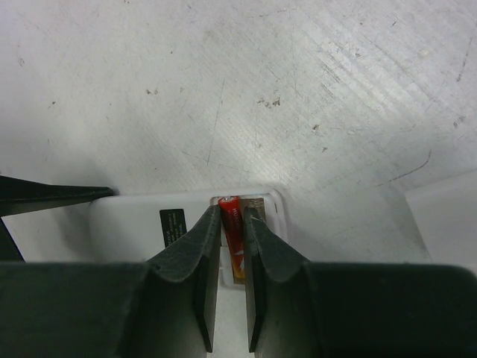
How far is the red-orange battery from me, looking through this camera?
Its depth is about 14.5 centimeters.

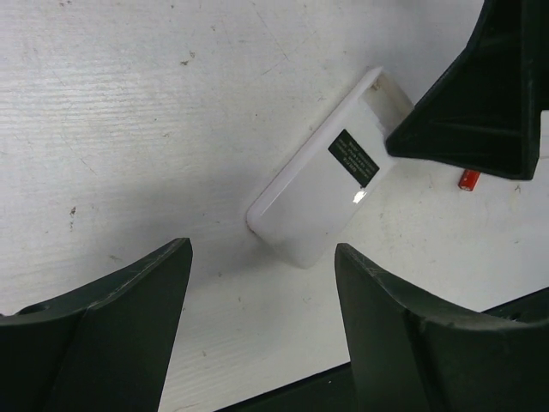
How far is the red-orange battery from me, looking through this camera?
Its depth is about 26.3 centimeters.

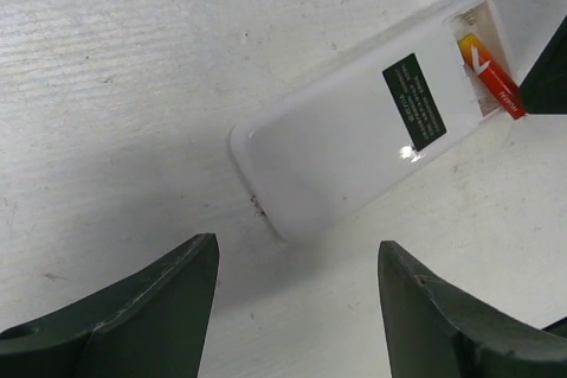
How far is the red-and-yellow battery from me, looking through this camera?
Its depth is about 20.3 centimeters.

